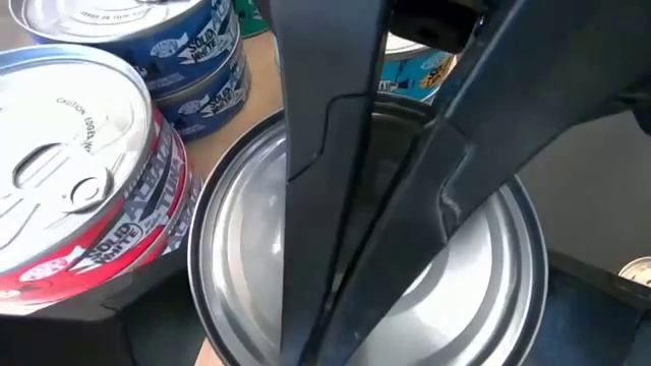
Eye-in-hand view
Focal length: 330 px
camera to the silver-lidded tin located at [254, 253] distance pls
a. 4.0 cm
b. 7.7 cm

b.

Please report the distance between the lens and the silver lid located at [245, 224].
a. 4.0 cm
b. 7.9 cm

b.

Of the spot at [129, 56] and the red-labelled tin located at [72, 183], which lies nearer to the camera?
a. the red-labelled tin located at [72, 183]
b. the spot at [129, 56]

a.

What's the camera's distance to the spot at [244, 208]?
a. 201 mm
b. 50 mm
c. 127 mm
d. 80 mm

d.

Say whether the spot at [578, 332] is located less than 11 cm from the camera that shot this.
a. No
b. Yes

b.

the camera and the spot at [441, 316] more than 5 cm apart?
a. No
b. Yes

b.

